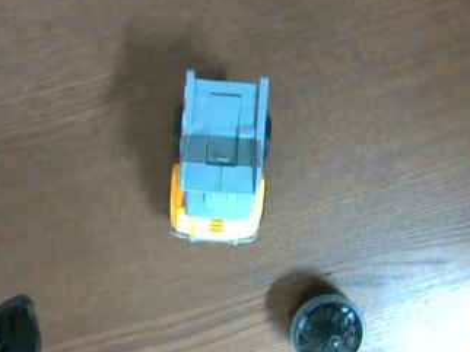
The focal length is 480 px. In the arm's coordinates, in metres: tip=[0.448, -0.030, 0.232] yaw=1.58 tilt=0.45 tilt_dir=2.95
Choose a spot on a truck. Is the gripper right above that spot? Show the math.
Truck: pixel (222, 158)
Spot straight below the gripper: (217, 214)
Error right in the image ~ 0.002 m
Error up in the image ~ 0.032 m
Image right, in the arm's axes = (cos(yaw), sin(yaw)) = (cos(1.58), sin(1.58)) = (-0.009, 1.000)
Image up, in the arm's axes = (-sin(yaw), cos(yaw)) = (-1.000, -0.009)
Move = error right * image right + error up * image up = 0.002 * (-0.009, 1.000) + 0.032 * (-1.000, -0.009) = (-0.032, 0.002) m
New position = tip + move = (0.448, -0.030) + (-0.032, 0.002) = (0.416, -0.028) m
Distance to move = sqrt((-0.032)**2 + 0.002**2) = 0.032 m
Lined up (within 0.02 m)? 0.032 >= 0.02, so no
